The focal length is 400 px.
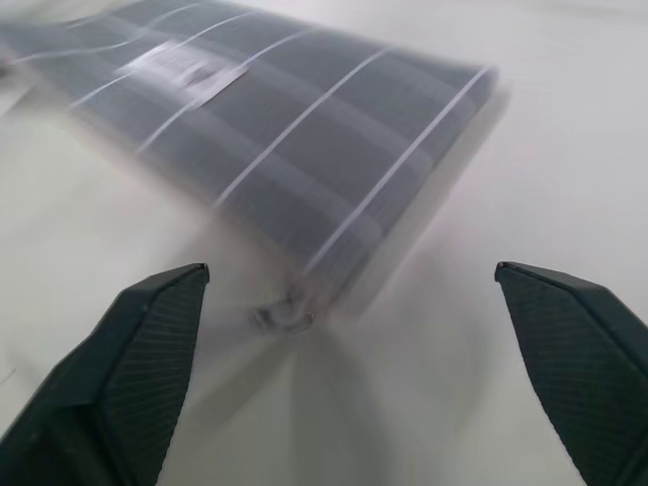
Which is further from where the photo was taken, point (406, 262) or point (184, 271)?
point (406, 262)

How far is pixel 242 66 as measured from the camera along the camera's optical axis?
0.655 ft

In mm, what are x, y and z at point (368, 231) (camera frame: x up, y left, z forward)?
(4, -16, 131)

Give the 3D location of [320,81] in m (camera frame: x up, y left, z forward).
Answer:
(0.073, -0.001, 0.180)

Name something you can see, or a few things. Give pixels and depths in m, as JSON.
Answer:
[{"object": "pouch", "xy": [295, 131], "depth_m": 0.163}]

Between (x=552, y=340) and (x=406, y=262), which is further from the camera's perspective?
(x=406, y=262)

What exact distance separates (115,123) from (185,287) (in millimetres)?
132

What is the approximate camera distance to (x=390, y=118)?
15.8 centimetres

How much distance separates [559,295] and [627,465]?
28 mm

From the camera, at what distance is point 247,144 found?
16.0 cm

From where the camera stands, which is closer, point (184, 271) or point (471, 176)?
point (184, 271)

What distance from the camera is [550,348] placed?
0.08 meters

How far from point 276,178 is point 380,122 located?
4.9cm

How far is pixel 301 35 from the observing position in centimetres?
21.0

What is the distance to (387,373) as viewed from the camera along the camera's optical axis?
12.5 centimetres

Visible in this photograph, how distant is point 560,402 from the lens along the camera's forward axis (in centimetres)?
7.7

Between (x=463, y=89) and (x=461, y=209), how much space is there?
5.7 cm

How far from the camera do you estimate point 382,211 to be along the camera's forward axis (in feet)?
0.44
